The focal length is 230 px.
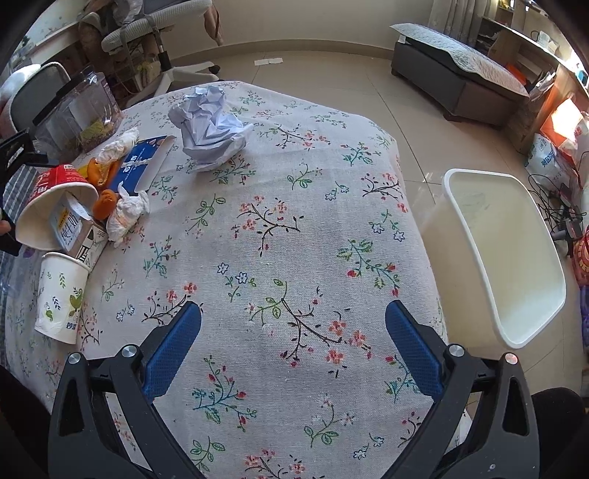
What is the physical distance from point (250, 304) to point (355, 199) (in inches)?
4.65

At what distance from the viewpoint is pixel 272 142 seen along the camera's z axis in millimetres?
236

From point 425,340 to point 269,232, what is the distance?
13.4 cm

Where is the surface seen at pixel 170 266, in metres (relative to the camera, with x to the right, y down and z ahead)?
(-0.104, 0.022, 0.170)

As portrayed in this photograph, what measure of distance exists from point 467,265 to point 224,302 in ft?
0.745

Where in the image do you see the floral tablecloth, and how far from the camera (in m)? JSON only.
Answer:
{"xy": [294, 228], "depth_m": 0.177}

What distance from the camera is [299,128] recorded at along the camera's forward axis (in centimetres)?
24.8

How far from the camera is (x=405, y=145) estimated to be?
0.646 m

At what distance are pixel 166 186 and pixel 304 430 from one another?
0.258m

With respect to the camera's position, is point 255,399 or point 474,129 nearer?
point 255,399

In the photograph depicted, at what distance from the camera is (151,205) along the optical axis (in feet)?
0.671

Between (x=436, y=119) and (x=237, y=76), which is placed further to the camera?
(x=237, y=76)

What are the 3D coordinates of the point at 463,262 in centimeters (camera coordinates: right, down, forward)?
(17.4, 2.2, 18.7)

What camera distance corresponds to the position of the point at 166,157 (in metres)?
0.240

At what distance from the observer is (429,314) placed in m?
0.138

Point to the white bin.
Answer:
(508, 258)

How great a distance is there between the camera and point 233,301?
15.3 cm

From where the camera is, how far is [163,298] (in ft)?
0.517
